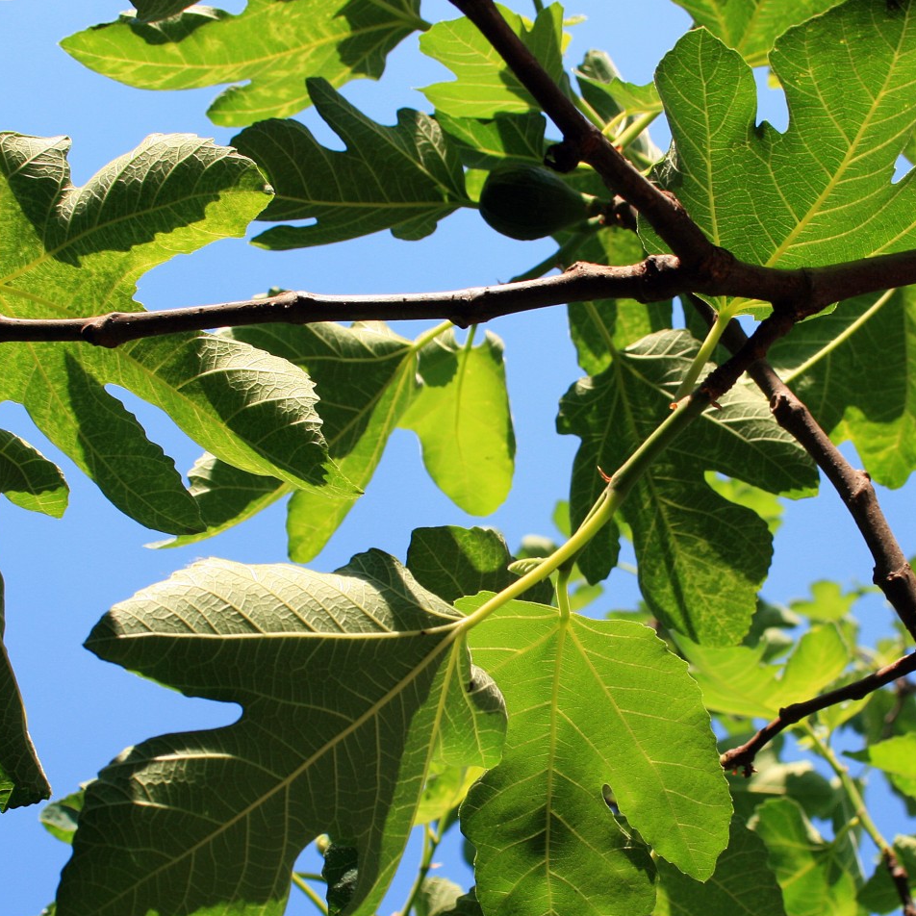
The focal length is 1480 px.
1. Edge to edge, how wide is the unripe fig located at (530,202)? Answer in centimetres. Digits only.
2.4
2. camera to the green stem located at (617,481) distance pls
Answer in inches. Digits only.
19.2
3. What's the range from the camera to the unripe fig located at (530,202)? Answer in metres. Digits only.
0.504
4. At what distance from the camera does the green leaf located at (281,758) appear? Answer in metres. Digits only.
0.462
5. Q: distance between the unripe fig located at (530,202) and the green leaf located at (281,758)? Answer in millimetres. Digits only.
204
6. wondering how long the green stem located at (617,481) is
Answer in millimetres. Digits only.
132
